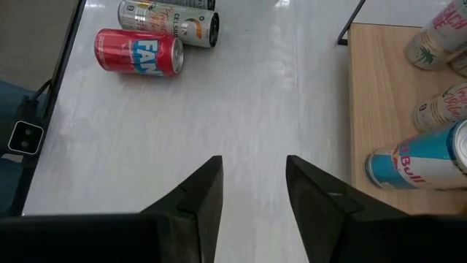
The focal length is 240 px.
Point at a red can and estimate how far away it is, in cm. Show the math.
Position in the image: (141, 52)
Endpoints: (94, 48), (182, 56)
Span in the image = sqrt((182 - 94)^2 + (56 - 48)^2) = 88 px
True span: about 12.6 cm
Depth = focal length * true span / span in the image = 240 * 12.6 / 88 = 34.4 cm
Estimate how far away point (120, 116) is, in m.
0.394
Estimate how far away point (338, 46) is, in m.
0.409
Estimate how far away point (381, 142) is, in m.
0.310
